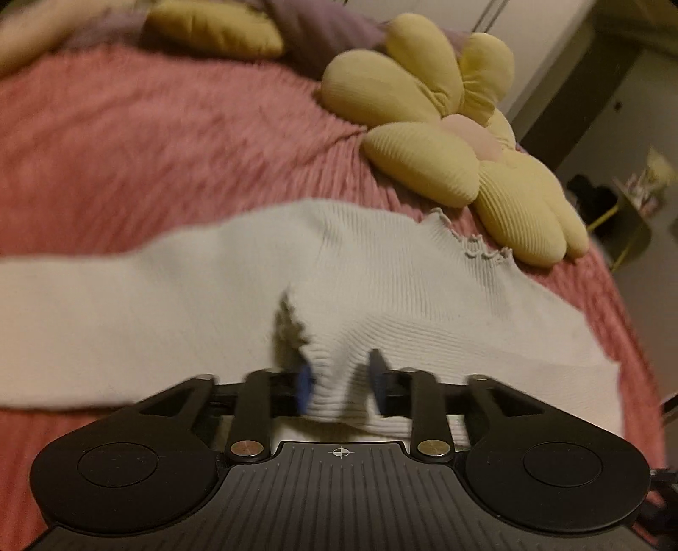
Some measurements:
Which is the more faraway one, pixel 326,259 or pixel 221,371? pixel 326,259
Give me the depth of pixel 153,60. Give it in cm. 36.5 cm
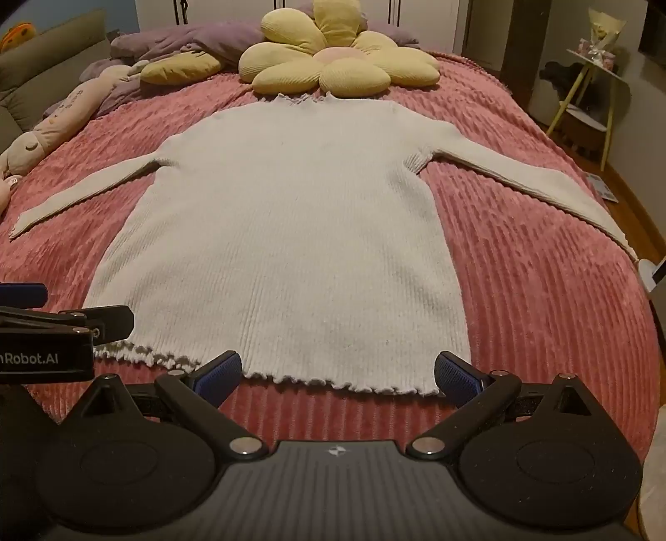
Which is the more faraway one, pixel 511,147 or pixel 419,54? pixel 419,54
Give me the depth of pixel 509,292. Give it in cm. 26.3 cm
